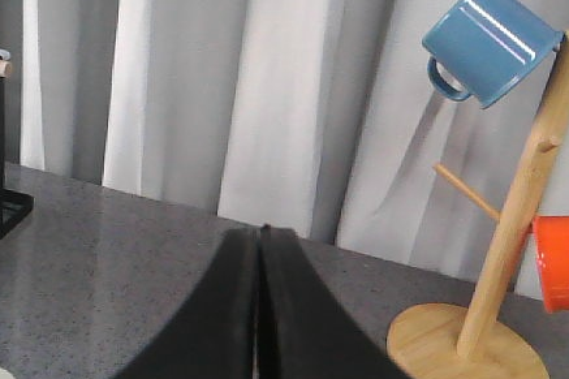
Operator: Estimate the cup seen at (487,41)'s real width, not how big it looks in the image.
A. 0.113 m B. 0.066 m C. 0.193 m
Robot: B. 0.066 m
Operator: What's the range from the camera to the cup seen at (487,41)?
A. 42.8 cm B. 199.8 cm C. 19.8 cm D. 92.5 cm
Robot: A. 42.8 cm
